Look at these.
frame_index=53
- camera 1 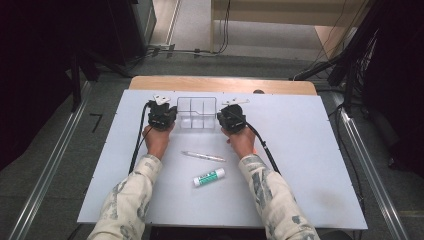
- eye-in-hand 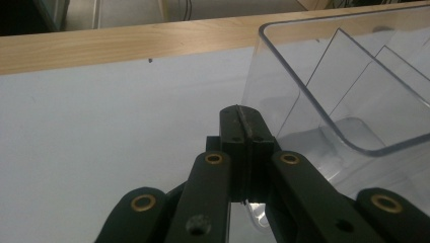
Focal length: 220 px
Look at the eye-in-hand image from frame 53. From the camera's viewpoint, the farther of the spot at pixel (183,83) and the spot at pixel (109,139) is the spot at pixel (183,83).
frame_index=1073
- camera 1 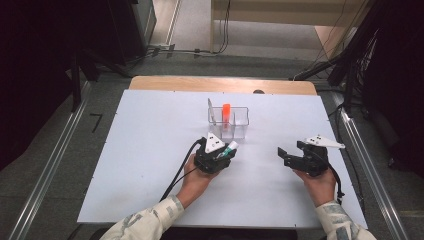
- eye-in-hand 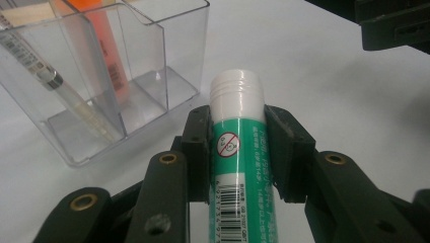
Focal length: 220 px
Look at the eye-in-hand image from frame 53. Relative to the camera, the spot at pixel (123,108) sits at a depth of 18.6cm.
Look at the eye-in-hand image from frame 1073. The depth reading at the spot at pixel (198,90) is 21.5cm.
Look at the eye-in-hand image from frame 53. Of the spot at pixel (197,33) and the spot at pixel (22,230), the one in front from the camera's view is the spot at pixel (22,230).
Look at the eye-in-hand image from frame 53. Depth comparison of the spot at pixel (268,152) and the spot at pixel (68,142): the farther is the spot at pixel (68,142).
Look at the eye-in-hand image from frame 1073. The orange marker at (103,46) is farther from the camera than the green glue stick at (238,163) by 3.1cm.
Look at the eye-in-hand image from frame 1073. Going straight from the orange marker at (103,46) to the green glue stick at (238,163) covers 9.3cm.
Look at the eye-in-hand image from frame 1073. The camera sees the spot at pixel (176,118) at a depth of 19.6cm.
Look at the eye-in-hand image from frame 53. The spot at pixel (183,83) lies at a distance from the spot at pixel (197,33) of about 12.2cm.
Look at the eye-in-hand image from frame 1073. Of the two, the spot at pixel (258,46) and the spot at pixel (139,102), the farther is the spot at pixel (258,46).
